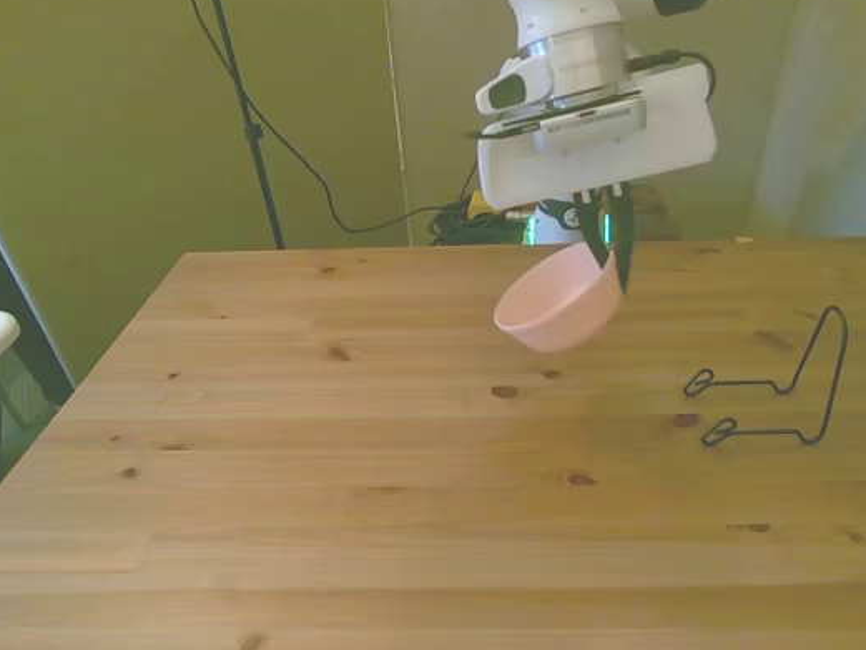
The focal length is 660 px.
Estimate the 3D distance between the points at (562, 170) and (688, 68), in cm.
13.0
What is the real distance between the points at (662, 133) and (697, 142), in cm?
2.9
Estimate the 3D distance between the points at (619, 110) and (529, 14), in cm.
10.6
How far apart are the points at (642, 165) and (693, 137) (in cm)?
4.6
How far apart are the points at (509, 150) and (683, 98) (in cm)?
14.7
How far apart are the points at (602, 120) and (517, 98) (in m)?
0.074
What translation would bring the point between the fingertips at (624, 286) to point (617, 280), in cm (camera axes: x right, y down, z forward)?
-0.9, -0.6, -1.2
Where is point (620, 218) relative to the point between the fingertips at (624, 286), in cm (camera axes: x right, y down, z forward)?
-0.9, -5.9, -2.7
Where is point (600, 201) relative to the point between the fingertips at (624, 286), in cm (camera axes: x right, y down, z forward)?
-2.7, -7.3, -2.8
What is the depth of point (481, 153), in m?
0.562
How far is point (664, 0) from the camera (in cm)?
56.7
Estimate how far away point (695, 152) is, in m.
0.544
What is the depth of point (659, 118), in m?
0.543
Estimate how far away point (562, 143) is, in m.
0.559
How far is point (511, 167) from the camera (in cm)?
56.7
